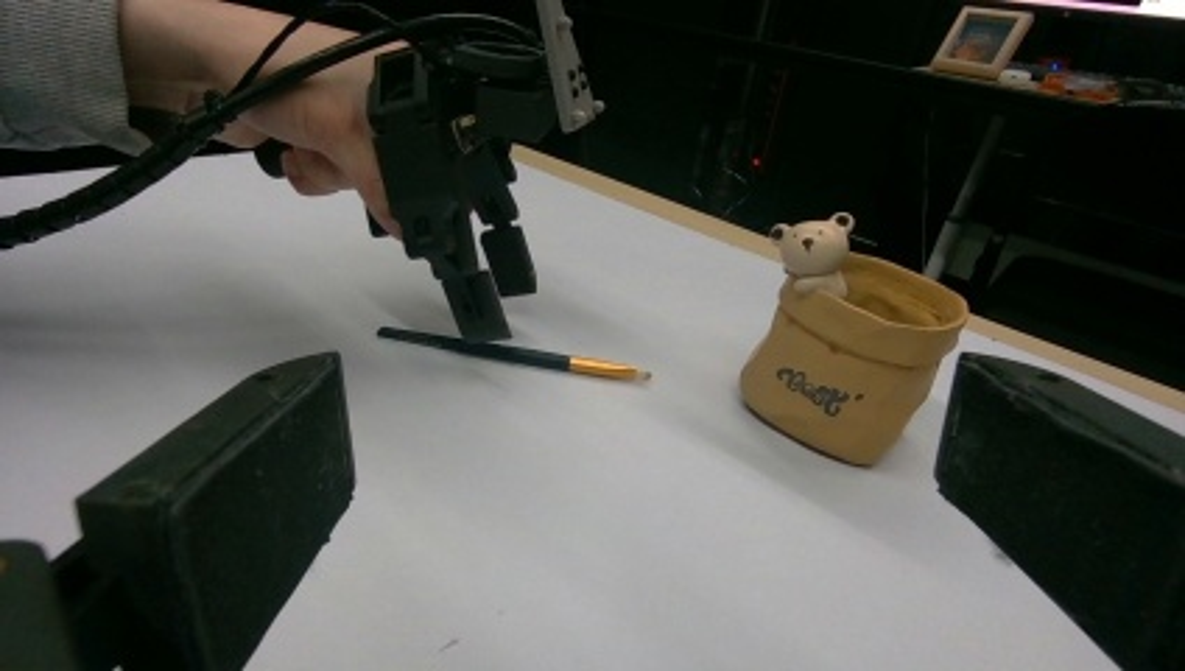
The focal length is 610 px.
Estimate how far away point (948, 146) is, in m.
1.68
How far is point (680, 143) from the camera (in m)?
1.67
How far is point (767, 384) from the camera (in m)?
0.29
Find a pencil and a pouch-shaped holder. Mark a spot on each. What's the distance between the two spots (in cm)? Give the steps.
Pencil: at (504, 353), depth: about 32.6 cm
Pouch-shaped holder: at (842, 367), depth: about 26.2 cm
Gap across the image: about 15.5 cm
Depth gap = 32.6 - 26.2 = 6.4 cm
Straight-line distance = sqrt(gap across the image^2 + depth gap^2) = sqrt(15.5^2 + 6.4^2) = 16.8 cm
